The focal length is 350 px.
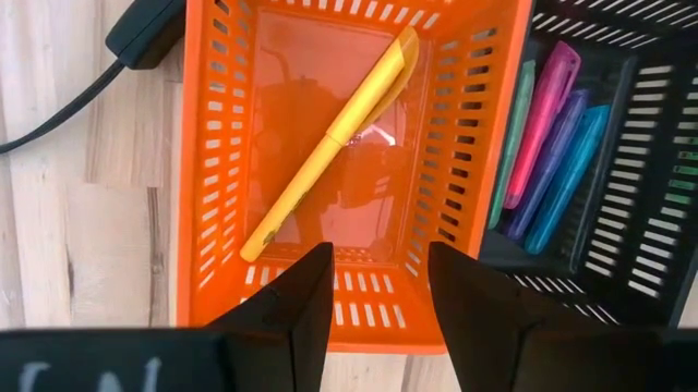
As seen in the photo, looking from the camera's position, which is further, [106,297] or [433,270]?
[106,297]

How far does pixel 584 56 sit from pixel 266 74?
0.164 metres

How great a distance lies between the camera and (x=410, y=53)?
165mm

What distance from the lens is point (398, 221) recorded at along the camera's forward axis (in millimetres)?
192

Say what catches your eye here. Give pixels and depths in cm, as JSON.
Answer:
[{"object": "blue marker", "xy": [567, 173], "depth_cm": 19.1}, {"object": "black tray", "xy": [611, 152], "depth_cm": 19.8}]

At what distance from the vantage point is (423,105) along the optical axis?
180 mm

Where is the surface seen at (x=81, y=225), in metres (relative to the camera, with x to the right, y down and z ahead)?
(-0.133, 0.013, 0.172)

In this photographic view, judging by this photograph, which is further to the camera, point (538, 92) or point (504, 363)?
point (538, 92)

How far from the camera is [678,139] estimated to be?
17.0 centimetres

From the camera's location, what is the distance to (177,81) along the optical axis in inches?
6.45

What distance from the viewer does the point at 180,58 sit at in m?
0.161

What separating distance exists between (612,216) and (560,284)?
0.159ft

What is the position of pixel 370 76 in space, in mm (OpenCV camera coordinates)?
(8, -56, 161)

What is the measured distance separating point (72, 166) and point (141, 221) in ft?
0.129

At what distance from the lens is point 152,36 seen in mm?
137

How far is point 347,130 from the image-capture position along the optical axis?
0.164 meters

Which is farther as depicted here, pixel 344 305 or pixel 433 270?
pixel 344 305

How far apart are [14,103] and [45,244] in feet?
0.219
